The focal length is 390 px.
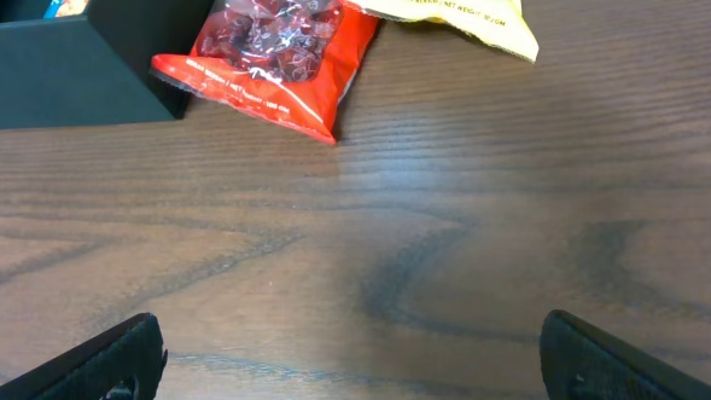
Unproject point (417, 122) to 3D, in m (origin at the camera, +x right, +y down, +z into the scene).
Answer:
(0.034, -0.043, 0.217)

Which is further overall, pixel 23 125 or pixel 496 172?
pixel 23 125

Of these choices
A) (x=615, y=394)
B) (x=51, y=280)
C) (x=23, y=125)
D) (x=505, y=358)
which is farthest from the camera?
(x=23, y=125)

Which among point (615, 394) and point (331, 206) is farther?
point (331, 206)

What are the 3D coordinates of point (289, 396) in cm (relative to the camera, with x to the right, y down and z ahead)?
(-2.9, 8.5, 16.8)

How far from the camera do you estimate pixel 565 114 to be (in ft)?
0.68

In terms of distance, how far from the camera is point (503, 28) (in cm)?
21.4

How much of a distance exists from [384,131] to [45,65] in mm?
184

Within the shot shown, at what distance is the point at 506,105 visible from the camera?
0.21 m

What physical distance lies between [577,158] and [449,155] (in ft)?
0.20

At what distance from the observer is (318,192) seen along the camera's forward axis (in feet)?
0.68

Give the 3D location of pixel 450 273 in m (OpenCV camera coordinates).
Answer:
(0.043, 0.034, 0.180)

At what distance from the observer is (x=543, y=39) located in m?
0.23

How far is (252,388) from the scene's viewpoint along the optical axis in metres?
0.17

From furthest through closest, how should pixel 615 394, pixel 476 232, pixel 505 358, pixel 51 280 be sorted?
1. pixel 51 280
2. pixel 476 232
3. pixel 505 358
4. pixel 615 394

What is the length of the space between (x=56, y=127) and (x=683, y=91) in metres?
0.37

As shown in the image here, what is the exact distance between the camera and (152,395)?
0.303 feet

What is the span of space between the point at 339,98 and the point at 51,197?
0.611 feet

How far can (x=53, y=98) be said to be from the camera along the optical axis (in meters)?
0.23

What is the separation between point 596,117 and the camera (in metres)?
0.20

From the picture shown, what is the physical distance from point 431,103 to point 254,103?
0.319ft

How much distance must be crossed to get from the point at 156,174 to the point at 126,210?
0.087 feet

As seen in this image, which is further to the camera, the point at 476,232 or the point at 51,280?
the point at 51,280
